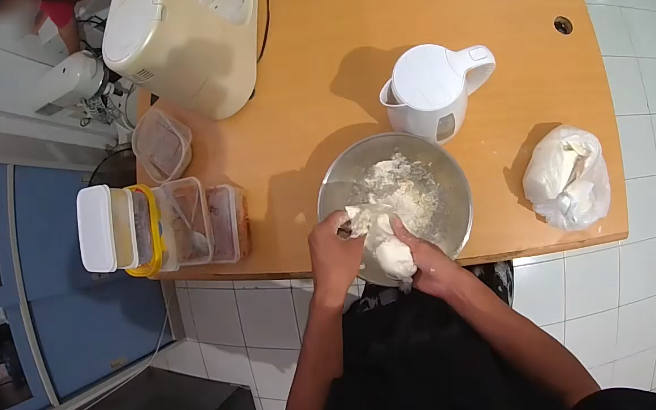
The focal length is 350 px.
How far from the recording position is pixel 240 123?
2.502 ft

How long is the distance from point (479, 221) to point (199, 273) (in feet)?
2.08

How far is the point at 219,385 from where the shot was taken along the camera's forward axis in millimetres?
1614

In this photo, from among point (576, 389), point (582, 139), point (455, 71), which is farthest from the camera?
point (582, 139)

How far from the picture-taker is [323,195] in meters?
0.62

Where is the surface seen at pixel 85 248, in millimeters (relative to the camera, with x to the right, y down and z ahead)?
(-466, 86, 538)

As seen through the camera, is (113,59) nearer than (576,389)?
No

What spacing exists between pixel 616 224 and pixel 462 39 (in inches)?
20.94

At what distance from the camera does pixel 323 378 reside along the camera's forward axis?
1.325ft

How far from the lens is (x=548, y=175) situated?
1.776 feet

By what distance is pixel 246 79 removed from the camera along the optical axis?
0.71 metres

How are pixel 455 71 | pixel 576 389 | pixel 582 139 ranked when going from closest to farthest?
pixel 576 389
pixel 455 71
pixel 582 139

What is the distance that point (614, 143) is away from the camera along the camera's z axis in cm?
54.9

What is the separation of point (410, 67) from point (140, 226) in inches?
22.44

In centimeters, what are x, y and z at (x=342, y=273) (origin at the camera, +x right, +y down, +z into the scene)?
(1.8, 8.7, 44.0)

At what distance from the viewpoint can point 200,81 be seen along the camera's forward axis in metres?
0.58

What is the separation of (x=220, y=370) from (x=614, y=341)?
195.6 cm

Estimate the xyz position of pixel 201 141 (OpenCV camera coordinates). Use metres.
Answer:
(-0.310, -0.148, 0.794)

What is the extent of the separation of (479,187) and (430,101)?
266mm

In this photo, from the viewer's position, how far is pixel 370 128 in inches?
27.91

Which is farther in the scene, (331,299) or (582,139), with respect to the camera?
(582,139)

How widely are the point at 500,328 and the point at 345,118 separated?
503 millimetres
